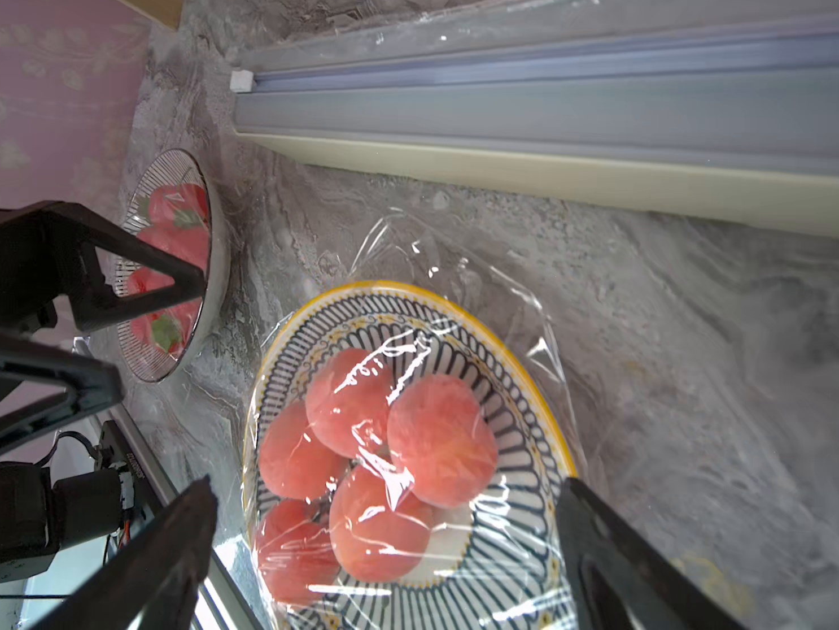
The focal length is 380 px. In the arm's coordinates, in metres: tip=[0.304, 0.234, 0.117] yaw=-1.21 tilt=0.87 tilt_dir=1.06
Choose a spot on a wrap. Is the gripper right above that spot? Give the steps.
Wrap: pixel (401, 246)
Where the gripper would land: (497, 444)
Error right in the picture ≈ -0.066 m
Error up in the picture ≈ 0.093 m
Picture right, in the arm's axes = (cos(yaw), sin(yaw)) = (cos(-1.21), sin(-1.21)) = (0.353, -0.936)
Picture up, in the arm's axes = (-sin(yaw), cos(yaw)) = (0.936, 0.353)
Move = error right × picture right + error up × picture up = -0.066 × (0.353, -0.936) + 0.093 × (0.936, 0.353) = (0.064, 0.095) m
Target = tip + move = (0.304, 0.234) + (0.064, 0.095) = (0.368, 0.329) m
Length of the move = √(0.064² + 0.095²) = 0.115 m
Lined up (within 0.02 m)? 0.115 ≥ 0.02, so no
